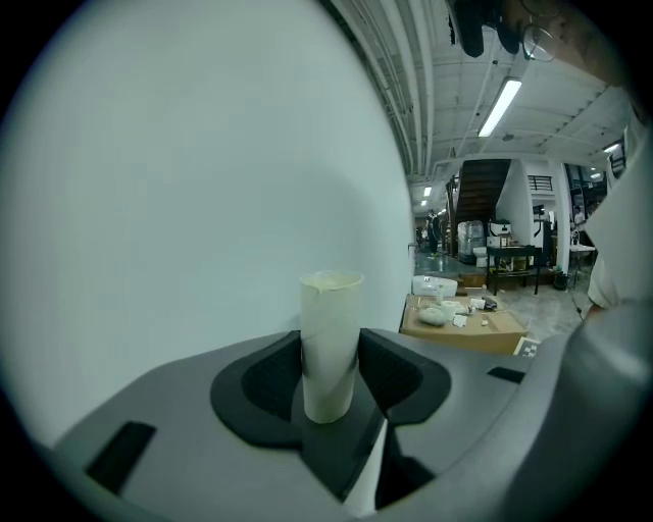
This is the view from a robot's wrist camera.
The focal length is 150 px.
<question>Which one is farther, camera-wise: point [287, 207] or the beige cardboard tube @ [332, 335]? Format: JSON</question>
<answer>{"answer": "point [287, 207]"}</answer>
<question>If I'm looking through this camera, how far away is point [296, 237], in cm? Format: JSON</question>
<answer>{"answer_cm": 14.3}</answer>
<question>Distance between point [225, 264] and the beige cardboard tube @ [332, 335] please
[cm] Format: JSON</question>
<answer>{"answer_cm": 7.7}</answer>
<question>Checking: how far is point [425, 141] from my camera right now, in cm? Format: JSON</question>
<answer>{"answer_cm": 175.5}</answer>
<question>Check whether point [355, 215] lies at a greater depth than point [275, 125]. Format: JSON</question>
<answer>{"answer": true}</answer>
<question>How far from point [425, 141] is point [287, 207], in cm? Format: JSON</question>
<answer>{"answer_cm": 282.5}</answer>
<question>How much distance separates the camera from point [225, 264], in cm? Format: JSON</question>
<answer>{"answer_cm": 8.7}</answer>
